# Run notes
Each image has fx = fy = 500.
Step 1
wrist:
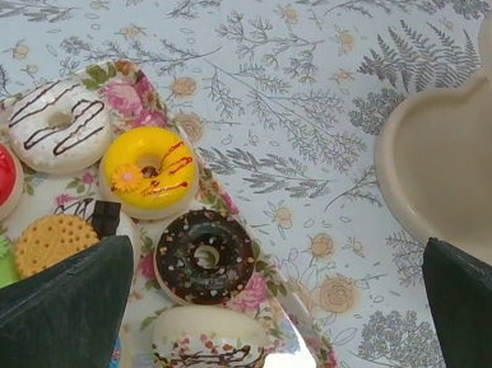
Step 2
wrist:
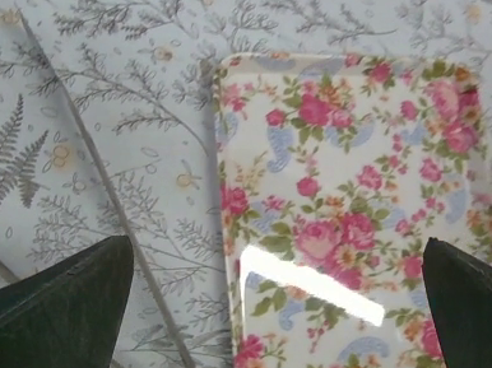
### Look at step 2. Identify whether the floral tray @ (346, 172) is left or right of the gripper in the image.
right

